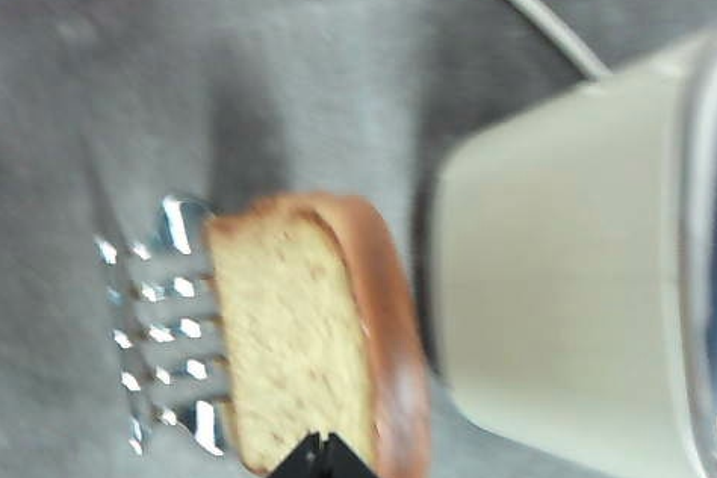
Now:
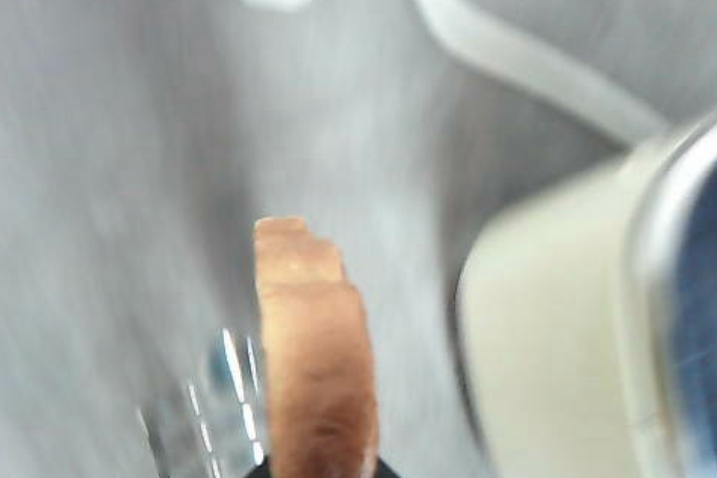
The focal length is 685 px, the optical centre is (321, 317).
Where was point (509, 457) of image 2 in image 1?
[474, 354]
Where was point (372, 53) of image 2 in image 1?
out of view
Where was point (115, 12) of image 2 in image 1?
out of view
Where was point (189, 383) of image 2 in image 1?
[133, 235]
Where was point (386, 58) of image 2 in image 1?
out of view
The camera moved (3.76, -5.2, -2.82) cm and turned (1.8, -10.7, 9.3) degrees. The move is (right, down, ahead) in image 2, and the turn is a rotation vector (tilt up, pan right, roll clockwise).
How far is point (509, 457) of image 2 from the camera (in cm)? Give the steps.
Match in image 1: (474, 354)
Lens distortion: small
Without the rotation = (474, 354) rotated by (-1.8, 10.7, -9.3) degrees = (622, 341)
Shift in y = 341 - 457 = -116 px
Pixels from centre = 341 - 317 = 24 px
Depth = (focal length × move down - pixels from centre × move ahead) / shift = (685 × (-5.2) - 24 × (-2.82)) / (-116) = (-3562 - (-67.68)) / (-116) = -3494.32 / (-116) = 30.1 cm
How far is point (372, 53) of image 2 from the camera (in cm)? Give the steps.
Match in image 1: out of view, so can't triangulate
Depth ≈ 37.2 cm
